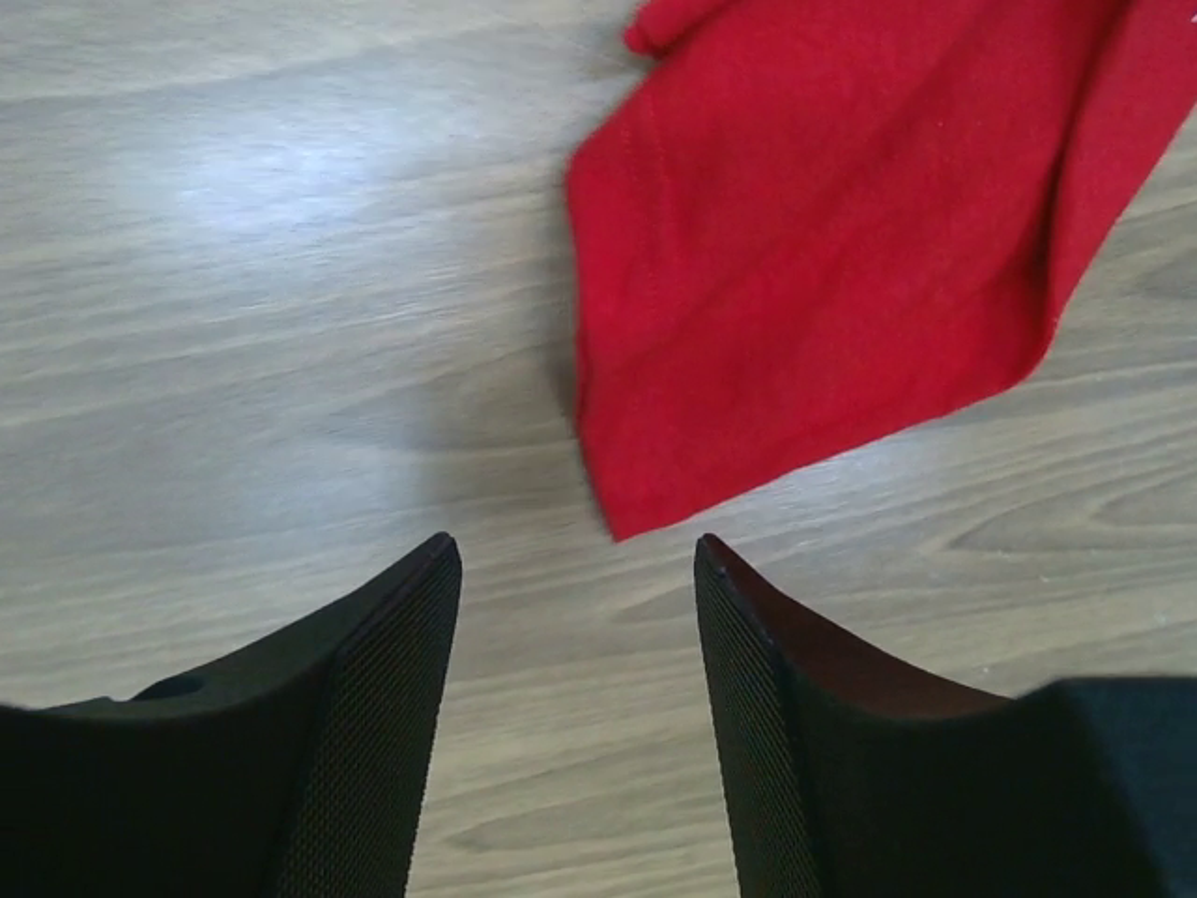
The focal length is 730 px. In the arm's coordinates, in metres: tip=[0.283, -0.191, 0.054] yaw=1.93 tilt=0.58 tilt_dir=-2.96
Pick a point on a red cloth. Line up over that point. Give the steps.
Red cloth: at (850, 204)
Going straight down, the gripper lands at: (559, 479)
Error right in the image ≈ 0.066 m
Error up in the image ≈ 0.068 m
Image right, in the arm's axes = (cos(yaw), sin(yaw)) = (cos(1.93), sin(1.93)) = (-0.352, 0.936)
Image up, in the arm's axes = (-sin(yaw), cos(yaw)) = (-0.936, -0.352)
Move = error right × image right + error up × image up = 0.066 × (-0.352, 0.936) + 0.068 × (-0.936, -0.352) = (-0.087, 0.038) m
Goal = tip + move = (0.283, -0.191) + (-0.087, 0.038) = (0.196, -0.153) m
Distance to move = √((-0.087)² + 0.038²) = 0.095 m
Lined up already (within 0.02 m)? 0.095 ≥ 0.02, so no
